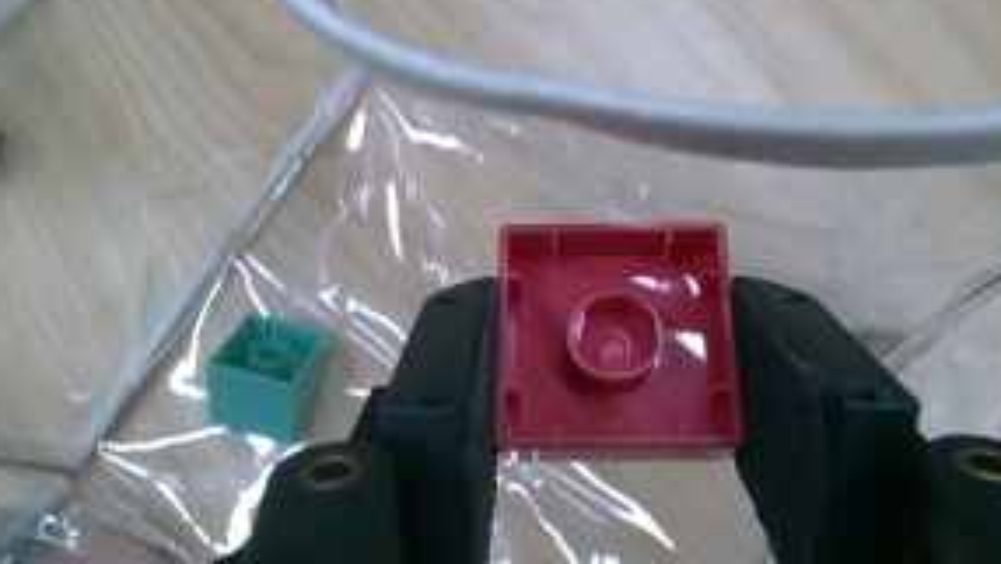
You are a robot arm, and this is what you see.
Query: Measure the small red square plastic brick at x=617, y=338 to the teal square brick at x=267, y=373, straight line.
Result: 19.4 centimetres
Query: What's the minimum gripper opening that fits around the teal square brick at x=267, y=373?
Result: 3.6 centimetres
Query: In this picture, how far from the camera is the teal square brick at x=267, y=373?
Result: 26.4 centimetres
